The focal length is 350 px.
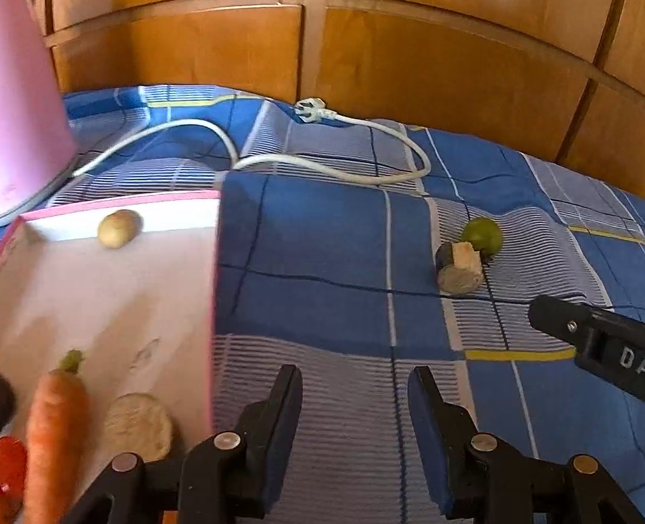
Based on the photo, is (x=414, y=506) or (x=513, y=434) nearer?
(x=414, y=506)

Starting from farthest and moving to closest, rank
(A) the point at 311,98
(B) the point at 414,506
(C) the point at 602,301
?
(A) the point at 311,98
(C) the point at 602,301
(B) the point at 414,506

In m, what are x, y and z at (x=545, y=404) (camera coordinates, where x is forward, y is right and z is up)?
(0.166, 0.133, -0.085)

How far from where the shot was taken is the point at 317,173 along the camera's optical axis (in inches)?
11.08

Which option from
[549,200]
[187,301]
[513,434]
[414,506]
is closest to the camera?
[414,506]

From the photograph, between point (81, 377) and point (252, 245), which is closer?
point (81, 377)

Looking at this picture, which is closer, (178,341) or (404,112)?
(178,341)

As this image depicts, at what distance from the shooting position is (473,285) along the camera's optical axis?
0.219 metres

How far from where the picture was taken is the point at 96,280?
20.3 cm

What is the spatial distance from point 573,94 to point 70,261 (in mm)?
600

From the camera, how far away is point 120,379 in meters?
0.158

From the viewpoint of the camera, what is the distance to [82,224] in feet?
0.730

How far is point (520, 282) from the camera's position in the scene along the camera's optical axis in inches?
9.40

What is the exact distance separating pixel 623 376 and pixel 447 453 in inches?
2.40

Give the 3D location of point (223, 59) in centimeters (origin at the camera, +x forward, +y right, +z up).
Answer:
(36.7, -12.6, 25.0)

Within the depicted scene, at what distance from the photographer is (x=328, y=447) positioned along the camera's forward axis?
0.488ft

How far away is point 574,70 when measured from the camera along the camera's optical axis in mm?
327

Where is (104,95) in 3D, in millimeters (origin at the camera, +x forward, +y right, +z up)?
(361, -296, 225)

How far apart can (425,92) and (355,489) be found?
423 millimetres

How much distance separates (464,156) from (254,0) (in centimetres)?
31.1

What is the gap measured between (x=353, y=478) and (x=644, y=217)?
0.545 meters

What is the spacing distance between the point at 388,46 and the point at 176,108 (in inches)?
10.52

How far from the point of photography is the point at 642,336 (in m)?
0.066
